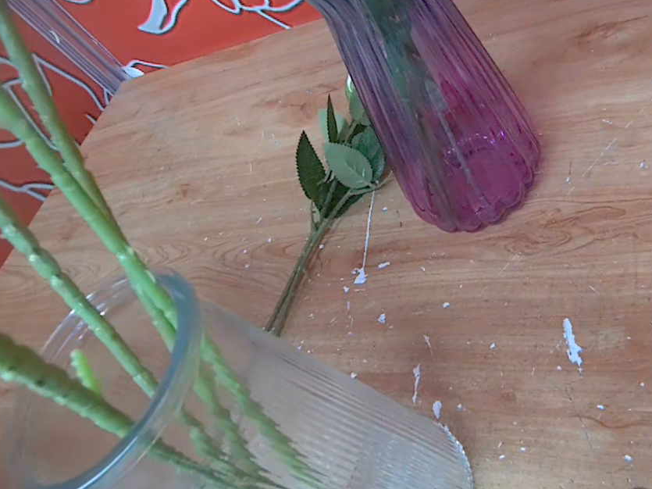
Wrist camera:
Q1. the point at (420, 341) or the point at (635, 437) nearer to camera
A1. the point at (635, 437)

Q2. Is the point at (602, 191) nearer than 70 cm to the camera or not? Reply YES or NO.
A2. YES

Q3. Estimate the true distance between the point at (602, 191) and the point at (468, 180).
A3. about 9.4 cm

Q4. Does the camera see the point at (632, 145) from a shorter distance than the point at (486, 488)? Reply YES or NO.
A4. NO

Q5. Find the depth of the point at (468, 180).
A5. about 33.0 cm

